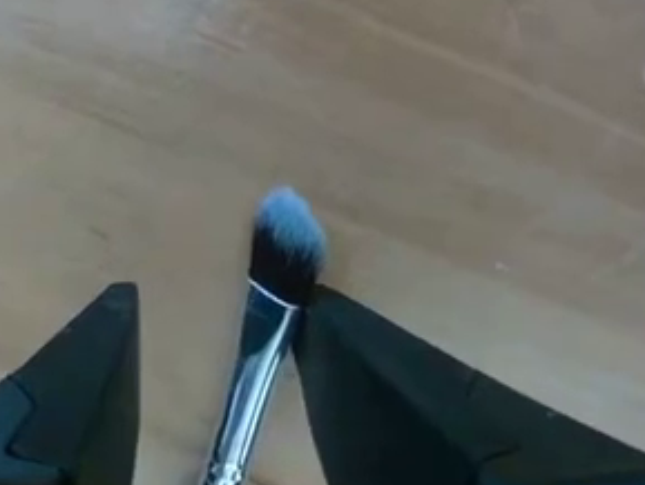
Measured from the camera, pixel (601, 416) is 12.4 centimeters away.
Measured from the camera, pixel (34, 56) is 9.7 centimeters away.
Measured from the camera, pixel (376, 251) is 11.1 centimeters away.
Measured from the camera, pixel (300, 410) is 12.4 centimeters away.
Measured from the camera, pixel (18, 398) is 6.6 centimeters away.
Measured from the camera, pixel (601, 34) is 9.8 centimeters away.
